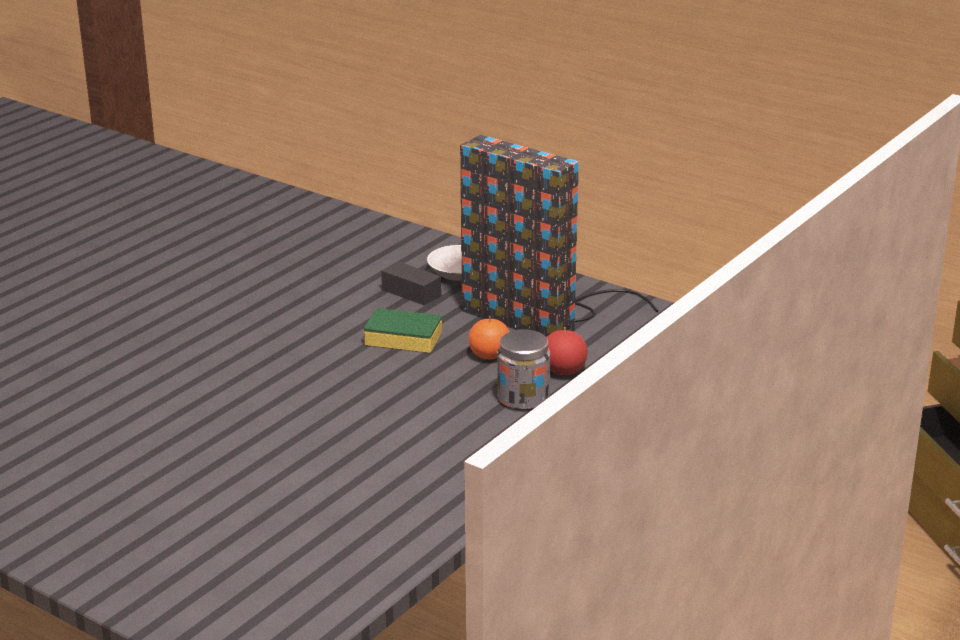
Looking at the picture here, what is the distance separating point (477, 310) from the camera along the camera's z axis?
106.24 inches

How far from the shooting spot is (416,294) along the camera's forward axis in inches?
107.87

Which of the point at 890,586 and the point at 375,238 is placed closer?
the point at 890,586

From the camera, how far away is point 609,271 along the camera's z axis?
443.8 cm

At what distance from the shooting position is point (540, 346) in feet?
7.910

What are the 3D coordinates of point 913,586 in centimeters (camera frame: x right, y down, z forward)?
(84.0, 51.6, 322.4)

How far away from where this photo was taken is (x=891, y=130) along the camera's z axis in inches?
209.51

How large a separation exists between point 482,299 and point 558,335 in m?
0.212

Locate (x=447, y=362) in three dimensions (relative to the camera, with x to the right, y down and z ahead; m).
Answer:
(-0.050, 0.066, 2.572)

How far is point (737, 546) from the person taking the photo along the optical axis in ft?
6.790

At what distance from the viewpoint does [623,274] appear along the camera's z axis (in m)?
4.421

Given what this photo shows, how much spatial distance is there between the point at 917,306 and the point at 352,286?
93.8 cm

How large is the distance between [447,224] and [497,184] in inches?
84.29

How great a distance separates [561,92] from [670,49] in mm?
604

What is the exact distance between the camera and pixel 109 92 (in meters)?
4.510

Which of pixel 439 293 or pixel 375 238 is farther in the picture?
pixel 375 238

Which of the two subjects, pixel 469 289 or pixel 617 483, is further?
pixel 469 289
